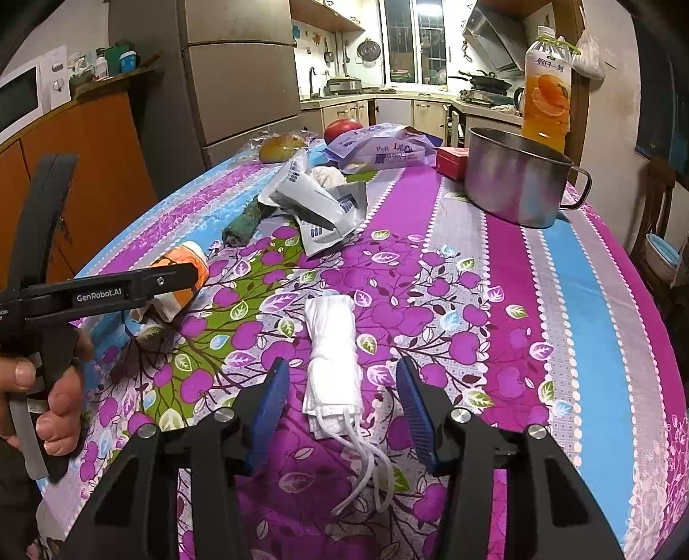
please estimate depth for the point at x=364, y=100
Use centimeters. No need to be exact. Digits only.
206
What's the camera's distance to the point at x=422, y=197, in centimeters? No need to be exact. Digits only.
32
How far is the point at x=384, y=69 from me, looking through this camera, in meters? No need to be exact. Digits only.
2.51
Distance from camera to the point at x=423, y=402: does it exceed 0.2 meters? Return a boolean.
false
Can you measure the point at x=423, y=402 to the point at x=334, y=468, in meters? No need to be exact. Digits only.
0.07
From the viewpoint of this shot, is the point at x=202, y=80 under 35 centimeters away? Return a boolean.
false
